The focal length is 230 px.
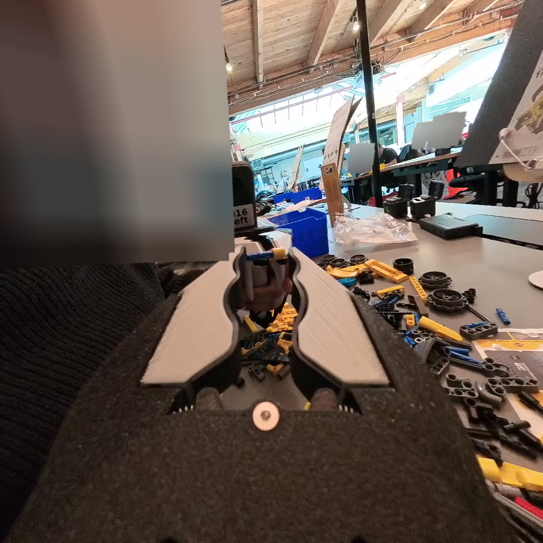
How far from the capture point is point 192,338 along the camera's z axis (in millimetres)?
75

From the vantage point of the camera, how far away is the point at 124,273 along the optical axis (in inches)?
10.78

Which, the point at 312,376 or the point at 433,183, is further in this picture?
the point at 433,183

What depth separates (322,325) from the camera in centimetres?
8.1

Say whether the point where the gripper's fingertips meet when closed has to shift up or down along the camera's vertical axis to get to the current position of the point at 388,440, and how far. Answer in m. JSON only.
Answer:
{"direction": "down", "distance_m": 0.050}

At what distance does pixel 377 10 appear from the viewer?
430.5 cm

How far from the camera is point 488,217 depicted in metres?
0.521

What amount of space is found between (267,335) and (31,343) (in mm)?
233

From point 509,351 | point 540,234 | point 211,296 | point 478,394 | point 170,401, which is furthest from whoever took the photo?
point 540,234

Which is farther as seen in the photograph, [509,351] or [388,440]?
[509,351]

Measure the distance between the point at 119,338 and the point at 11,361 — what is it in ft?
0.245

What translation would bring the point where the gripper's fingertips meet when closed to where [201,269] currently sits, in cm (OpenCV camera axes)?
(-12.2, 1.2, 24.5)

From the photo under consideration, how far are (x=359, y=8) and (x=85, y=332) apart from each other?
1.998m

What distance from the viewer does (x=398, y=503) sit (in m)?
0.040

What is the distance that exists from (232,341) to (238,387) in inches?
8.22

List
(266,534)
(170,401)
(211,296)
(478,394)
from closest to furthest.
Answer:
(266,534) < (170,401) < (211,296) < (478,394)

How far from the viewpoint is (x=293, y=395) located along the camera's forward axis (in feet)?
0.733

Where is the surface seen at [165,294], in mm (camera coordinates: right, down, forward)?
(-174, 37, 374)

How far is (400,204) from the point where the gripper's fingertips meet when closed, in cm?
69.0

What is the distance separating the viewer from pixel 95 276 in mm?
236

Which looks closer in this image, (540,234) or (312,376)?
(312,376)

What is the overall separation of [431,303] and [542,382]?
0.384 ft

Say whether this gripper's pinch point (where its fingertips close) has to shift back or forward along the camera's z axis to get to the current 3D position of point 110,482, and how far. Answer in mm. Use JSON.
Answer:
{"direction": "back", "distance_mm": 110}

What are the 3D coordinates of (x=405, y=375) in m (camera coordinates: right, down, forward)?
(0.038, 0.030, 0.065)

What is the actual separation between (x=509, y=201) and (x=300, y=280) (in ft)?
8.966

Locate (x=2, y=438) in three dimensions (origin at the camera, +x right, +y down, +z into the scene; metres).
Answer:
(-0.153, 0.095, 0.130)

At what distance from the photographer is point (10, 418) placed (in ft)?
0.445
